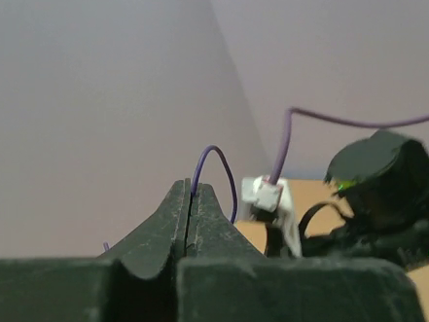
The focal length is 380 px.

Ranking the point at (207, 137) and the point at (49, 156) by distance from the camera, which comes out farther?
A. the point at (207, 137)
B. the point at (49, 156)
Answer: A. the point at (207, 137)
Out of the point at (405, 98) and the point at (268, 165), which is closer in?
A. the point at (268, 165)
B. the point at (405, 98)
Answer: B. the point at (405, 98)
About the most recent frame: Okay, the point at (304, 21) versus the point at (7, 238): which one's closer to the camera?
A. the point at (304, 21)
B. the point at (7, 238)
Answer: B. the point at (7, 238)
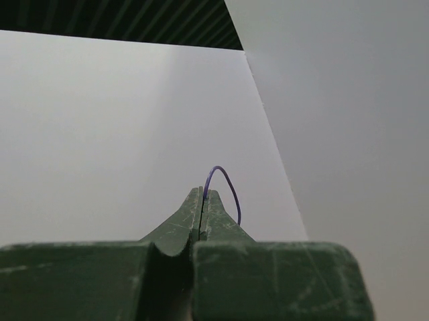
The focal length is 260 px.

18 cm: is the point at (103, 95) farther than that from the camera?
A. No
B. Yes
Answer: B. Yes
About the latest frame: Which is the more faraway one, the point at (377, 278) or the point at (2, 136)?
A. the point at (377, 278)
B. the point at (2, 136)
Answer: A. the point at (377, 278)
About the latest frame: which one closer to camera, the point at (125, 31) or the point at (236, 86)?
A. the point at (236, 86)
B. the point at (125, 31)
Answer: A. the point at (236, 86)
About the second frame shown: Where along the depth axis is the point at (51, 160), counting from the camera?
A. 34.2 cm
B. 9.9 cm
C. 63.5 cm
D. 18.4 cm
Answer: A. 34.2 cm
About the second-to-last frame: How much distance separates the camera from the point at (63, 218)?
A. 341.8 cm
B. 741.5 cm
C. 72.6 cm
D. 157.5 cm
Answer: C. 72.6 cm
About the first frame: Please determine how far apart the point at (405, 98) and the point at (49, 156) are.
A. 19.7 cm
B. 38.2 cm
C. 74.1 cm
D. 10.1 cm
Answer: C. 74.1 cm
